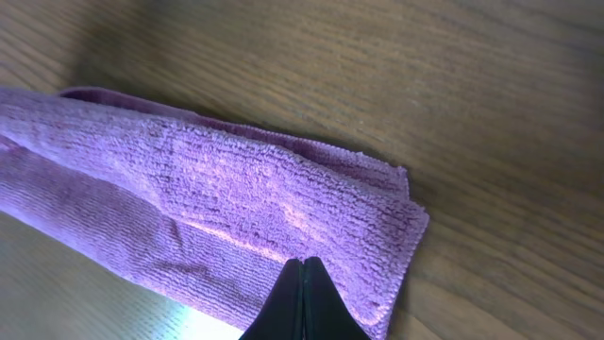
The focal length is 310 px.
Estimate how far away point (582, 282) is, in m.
0.150
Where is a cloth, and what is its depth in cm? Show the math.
Position in the image: (190, 197)
Edge pixels: (178, 300), (222, 121)
Apparent size = √((222 − 178)² + (300 − 121)²) = 184 px
Physical size ≈ 11.2 cm
Distance from the camera = focal length × physical size / apparent size = 310 × 11.2 / 184 = 18.9 cm
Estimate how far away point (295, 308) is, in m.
0.067
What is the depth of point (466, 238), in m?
0.165
